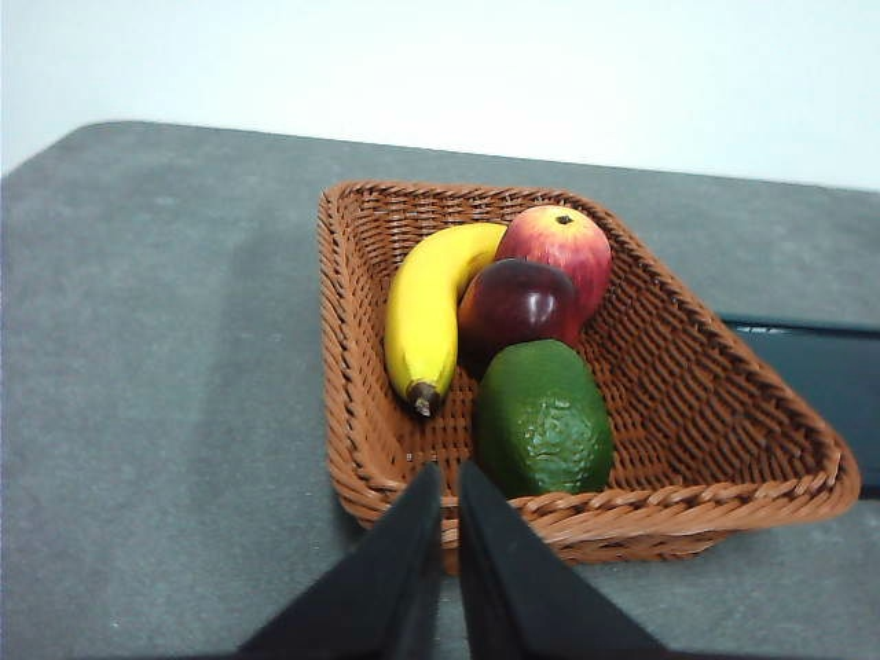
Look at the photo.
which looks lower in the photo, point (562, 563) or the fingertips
Point (562, 563).
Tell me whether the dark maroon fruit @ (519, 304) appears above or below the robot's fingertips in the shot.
Above.
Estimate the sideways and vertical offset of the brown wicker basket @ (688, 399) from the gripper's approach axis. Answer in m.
Right by 0.117 m, down by 0.070 m.
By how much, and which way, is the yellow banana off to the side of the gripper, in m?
Left by 0.013 m.
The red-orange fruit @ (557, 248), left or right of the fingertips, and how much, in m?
Right by 0.060 m.
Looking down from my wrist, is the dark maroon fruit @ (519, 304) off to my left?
No.
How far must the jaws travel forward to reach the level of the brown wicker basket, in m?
Around 0.175 m.
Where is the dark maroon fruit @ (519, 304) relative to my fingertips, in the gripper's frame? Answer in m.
Right by 0.034 m, down by 0.026 m, forward by 0.193 m.
